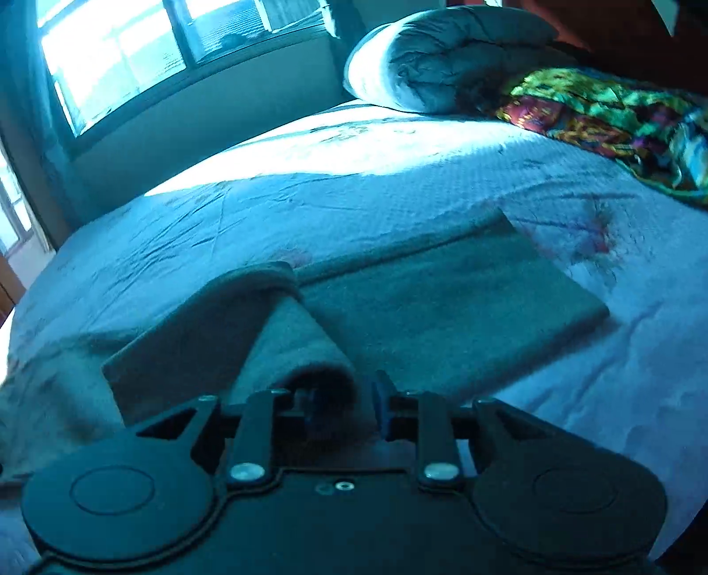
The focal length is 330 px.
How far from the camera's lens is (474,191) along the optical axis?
315mm

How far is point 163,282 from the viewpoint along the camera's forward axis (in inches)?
14.45

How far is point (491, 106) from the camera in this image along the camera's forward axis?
0.524 metres

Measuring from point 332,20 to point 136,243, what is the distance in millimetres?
1496

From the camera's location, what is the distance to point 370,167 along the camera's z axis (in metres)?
0.449

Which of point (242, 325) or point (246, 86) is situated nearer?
point (242, 325)

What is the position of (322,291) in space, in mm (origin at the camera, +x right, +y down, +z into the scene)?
(-19, -8, 250)

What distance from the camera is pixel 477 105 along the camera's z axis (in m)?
0.553

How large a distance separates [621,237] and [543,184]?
0.117 meters

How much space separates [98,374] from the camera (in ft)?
0.815

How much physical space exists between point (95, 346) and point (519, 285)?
400mm

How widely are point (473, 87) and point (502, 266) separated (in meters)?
0.574

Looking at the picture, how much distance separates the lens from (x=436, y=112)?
2.009 ft

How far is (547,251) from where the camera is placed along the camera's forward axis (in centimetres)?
22.5

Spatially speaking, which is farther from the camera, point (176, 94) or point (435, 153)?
point (176, 94)

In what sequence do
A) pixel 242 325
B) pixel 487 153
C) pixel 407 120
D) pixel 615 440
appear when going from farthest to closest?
1. pixel 407 120
2. pixel 487 153
3. pixel 242 325
4. pixel 615 440

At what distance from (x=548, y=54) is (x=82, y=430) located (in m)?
1.114

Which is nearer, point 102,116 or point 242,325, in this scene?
point 242,325

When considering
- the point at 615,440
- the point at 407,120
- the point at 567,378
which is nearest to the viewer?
the point at 615,440

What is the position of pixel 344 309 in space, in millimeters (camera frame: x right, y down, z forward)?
(-2, 5, 229)

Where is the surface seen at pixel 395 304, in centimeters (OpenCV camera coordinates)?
(3.2, 0.1, 21.9)

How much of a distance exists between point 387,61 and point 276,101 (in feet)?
3.663

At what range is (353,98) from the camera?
147.1 cm
